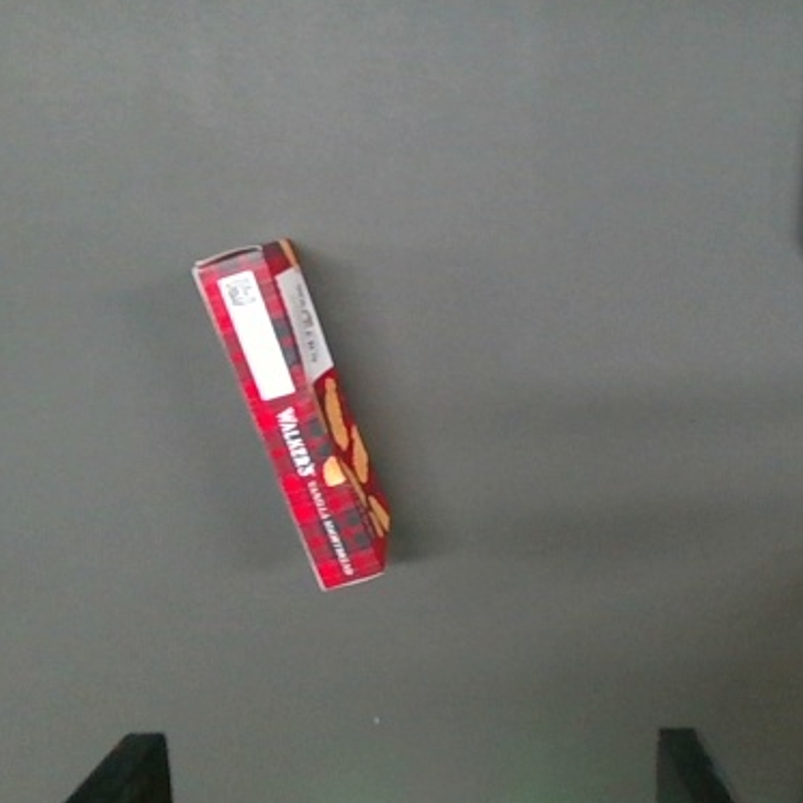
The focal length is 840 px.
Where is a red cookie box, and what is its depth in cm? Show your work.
Pixel: (298, 412)
Endpoints: (239, 251), (370, 578)
Span in pixels = √((370 - 239)² + (578 - 251)²) = 352 px
True span ≈ 20.9 cm
Distance from the camera = focal length × true span / span in pixels = 840 × 20.9 / 352 = 49.9 cm
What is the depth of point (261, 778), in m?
0.707
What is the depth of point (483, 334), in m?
0.584
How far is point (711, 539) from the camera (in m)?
0.636
